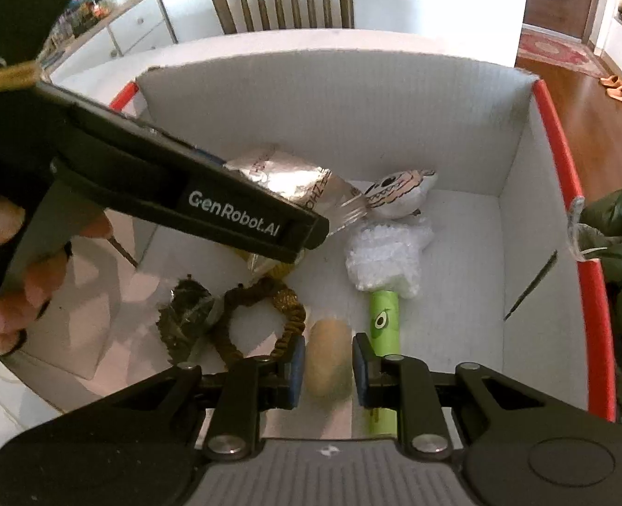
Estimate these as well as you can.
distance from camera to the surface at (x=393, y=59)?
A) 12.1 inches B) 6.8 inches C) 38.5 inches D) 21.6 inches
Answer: B
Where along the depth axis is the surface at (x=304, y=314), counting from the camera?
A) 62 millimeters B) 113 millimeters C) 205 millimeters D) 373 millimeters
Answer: C
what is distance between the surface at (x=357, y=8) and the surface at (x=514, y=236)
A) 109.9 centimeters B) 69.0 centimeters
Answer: A
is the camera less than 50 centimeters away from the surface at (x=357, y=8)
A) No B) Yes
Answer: A
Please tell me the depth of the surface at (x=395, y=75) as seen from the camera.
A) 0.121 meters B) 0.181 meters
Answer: B
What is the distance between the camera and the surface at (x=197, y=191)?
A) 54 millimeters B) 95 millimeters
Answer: B
